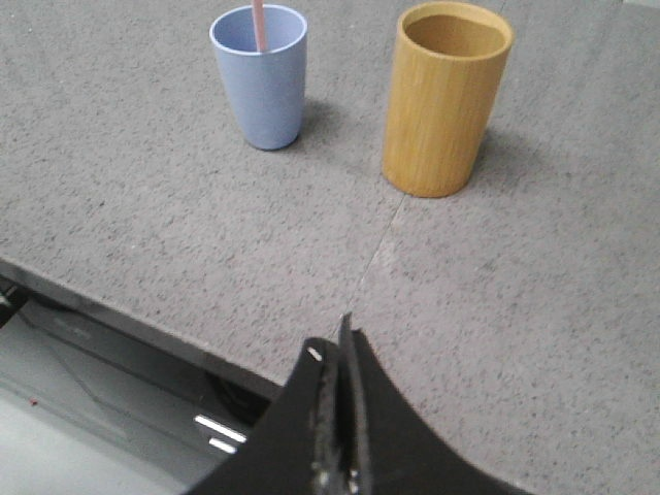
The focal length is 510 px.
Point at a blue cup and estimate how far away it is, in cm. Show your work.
Position in the image: (260, 75)
Edges: (219, 73), (304, 76)
Span in the image = √((304 − 219)² + (76 − 73)²) = 85 px
Physical span ≈ 7.0 cm
Depth = focal length × physical span ÷ span in the image = 510 × 7.0 ÷ 85 = 42.0 cm
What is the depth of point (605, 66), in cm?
56.9
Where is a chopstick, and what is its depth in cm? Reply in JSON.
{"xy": [259, 25], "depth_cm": 38.7}
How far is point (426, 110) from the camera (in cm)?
37.5
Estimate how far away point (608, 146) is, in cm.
48.2
